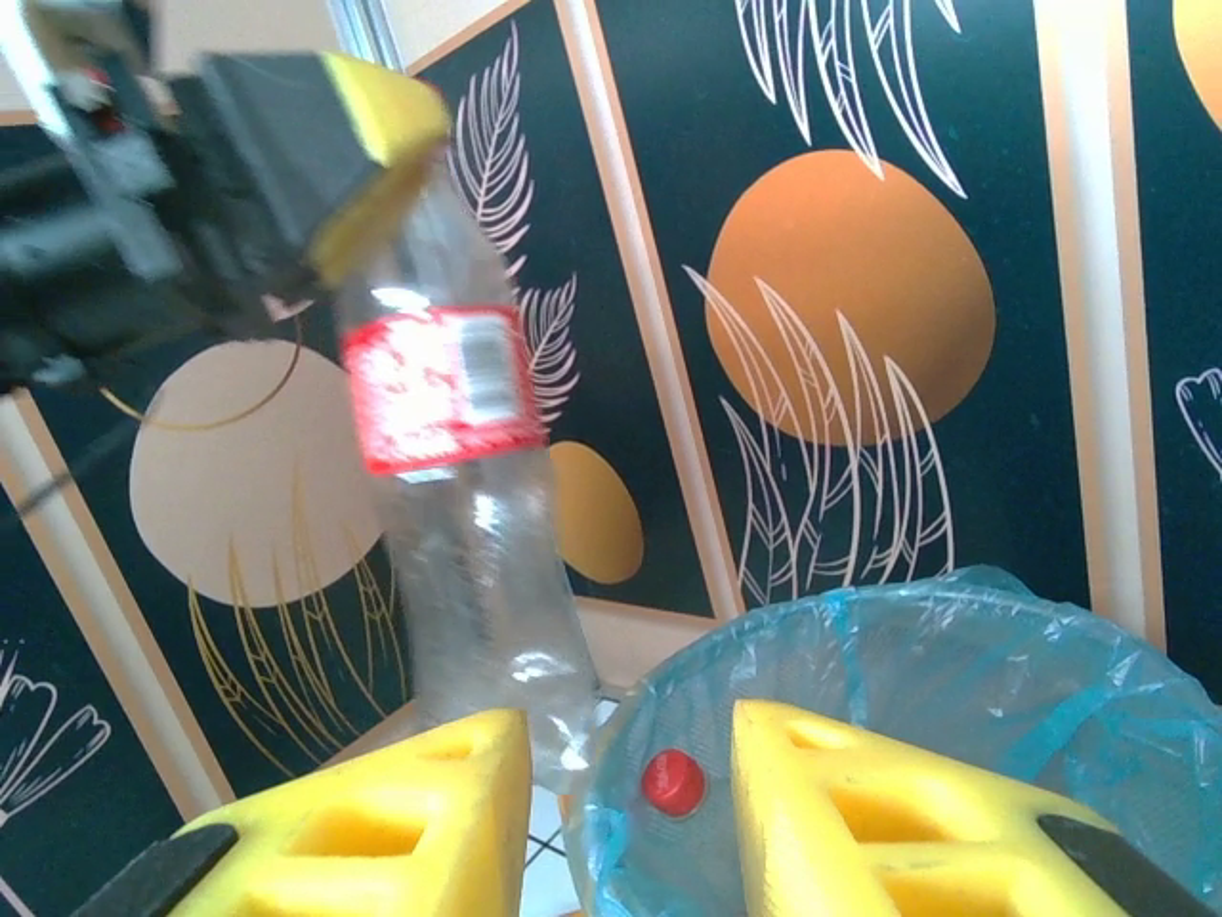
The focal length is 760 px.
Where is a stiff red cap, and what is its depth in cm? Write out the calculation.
Location: (673, 782)
Edges: (652, 761), (697, 807)
Span in the image = √((697 - 652)² + (807 - 761)²) = 64 px
Actual span ≈ 3.1 cm
Depth = focal length × actual span / span in the image = 760 × 3.1 / 64 = 36.8 cm
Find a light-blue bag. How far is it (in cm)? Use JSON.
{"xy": [990, 677], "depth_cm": 39.9}
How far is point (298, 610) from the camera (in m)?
0.733
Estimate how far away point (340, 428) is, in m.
0.764
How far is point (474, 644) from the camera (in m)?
0.248
